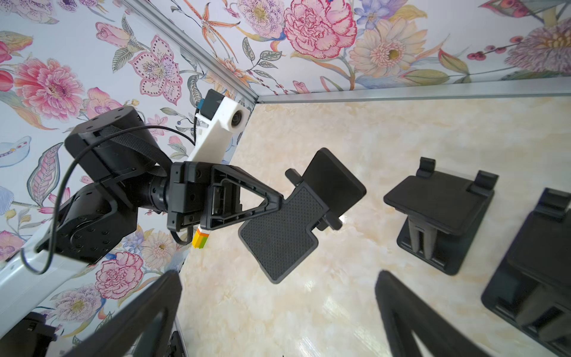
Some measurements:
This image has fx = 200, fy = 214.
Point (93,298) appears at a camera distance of sixty-four centimetres.
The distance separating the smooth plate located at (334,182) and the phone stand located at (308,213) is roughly six centimetres.
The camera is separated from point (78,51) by fifty-one centimetres.
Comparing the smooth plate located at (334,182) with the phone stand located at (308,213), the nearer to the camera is the phone stand.
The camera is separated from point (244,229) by twenty-one centimetres.
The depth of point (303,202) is nineteen centimetres.
